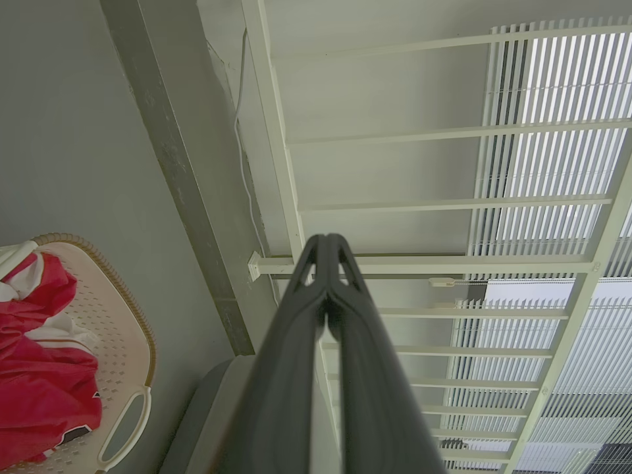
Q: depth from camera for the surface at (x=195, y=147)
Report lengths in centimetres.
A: 73.5 centimetres.
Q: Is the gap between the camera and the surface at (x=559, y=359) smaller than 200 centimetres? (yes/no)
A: Yes.
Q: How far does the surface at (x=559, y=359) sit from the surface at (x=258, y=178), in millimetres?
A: 1174 millimetres.
